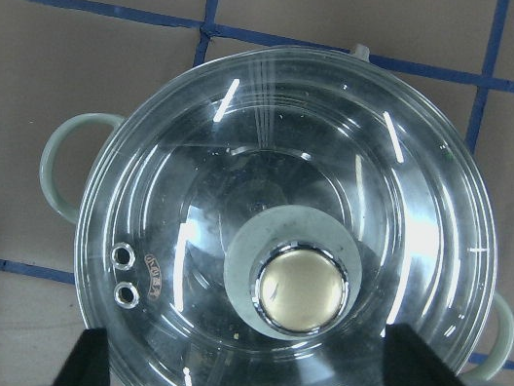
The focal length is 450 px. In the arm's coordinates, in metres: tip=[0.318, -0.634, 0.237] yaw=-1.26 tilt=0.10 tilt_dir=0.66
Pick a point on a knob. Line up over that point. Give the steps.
Knob: pixel (301, 286)
Going straight down, the gripper lands at: (239, 292)
Error right in the image ≈ 0.028 m
Error up in the image ≈ 0.007 m
Image right, in the arm's axes = (cos(yaw), sin(yaw)) = (cos(-1.26), sin(-1.26)) = (0.306, -0.952)
Image up, in the arm's axes = (-sin(yaw), cos(yaw)) = (0.952, 0.306)
Move = error right · image right + error up · image up = 0.028 · (0.306, -0.952) + 0.007 · (0.952, 0.306) = (0.015, -0.025) m
Target = tip + move = (0.318, -0.634) + (0.015, -0.025) = (0.333, -0.659) m
Length of the move = √(0.015² + (-0.025)²) = 0.029 m
Lined up before moving (within 0.02 m)? 0.029 ≥ 0.02, so no
